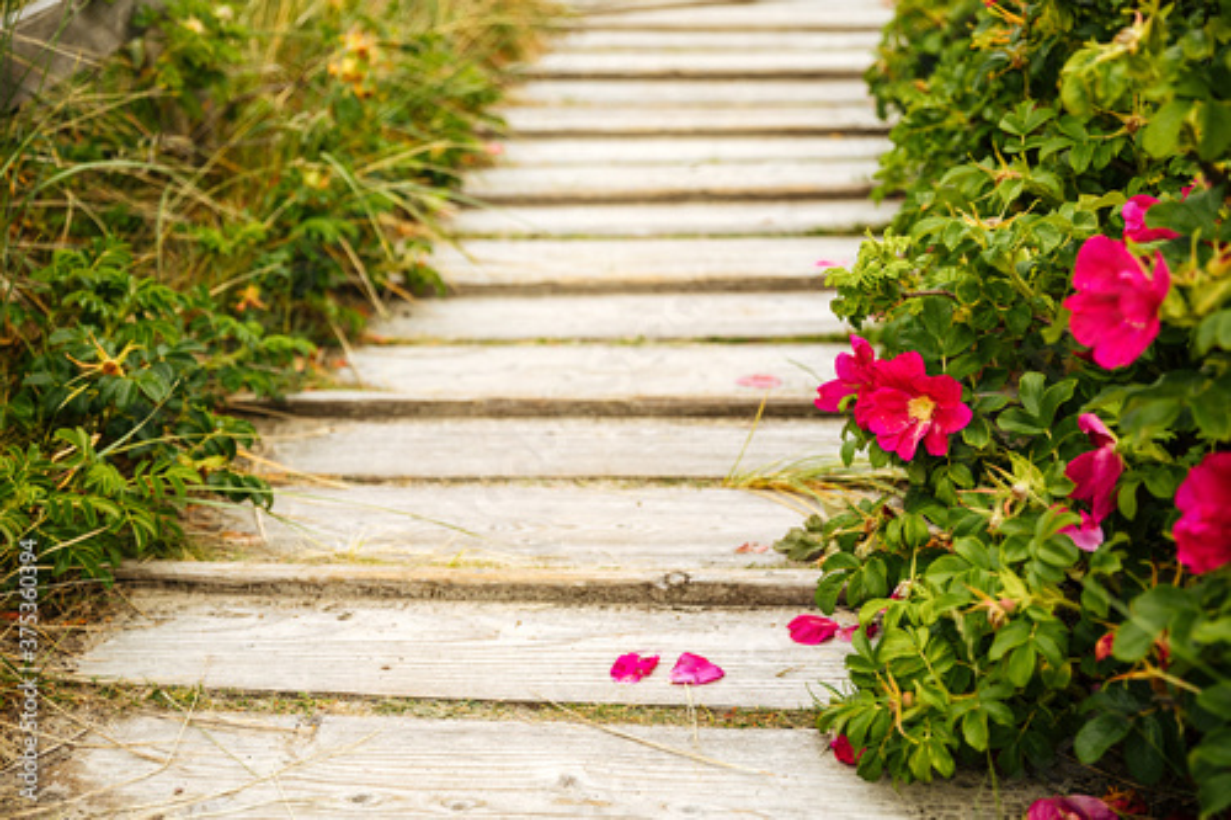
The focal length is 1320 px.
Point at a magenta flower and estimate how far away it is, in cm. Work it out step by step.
Position in the image: (1094, 481)
Edge pixels: (1086, 550), (1099, 419)
Size in pixels = sqrt((1099 - 1086)^2 + (550 - 419)^2) = 132 px
Physical size: about 8.3 cm
Depth = focal length * physical size / size in pixels = 1320 * 8.3 / 132 = 83.0 cm
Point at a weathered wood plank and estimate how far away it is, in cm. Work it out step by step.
Position in the image: (498, 771)
Edge pixels: (55, 771), (1059, 786)
Size in pixels = sqrt((1059 - 55)^2 + (786 - 771)^2) = 1004 px
Physical size: about 68.1 cm
Depth = focal length * physical size / size in pixels = 1320 * 68.1 / 1004 = 89.5 cm
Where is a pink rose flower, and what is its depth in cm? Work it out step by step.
Position in the image: (1116, 301)
Edge pixels: (1111, 240), (1118, 365)
Size in pixels = sqrt((1118 - 1111)^2 + (365 - 240)^2) = 125 px
Physical size: about 7.1 cm
Depth = focal length * physical size / size in pixels = 1320 * 7.1 / 125 = 75.0 cm
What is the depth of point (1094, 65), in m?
0.77
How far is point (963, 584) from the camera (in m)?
0.83
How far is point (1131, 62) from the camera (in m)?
0.76
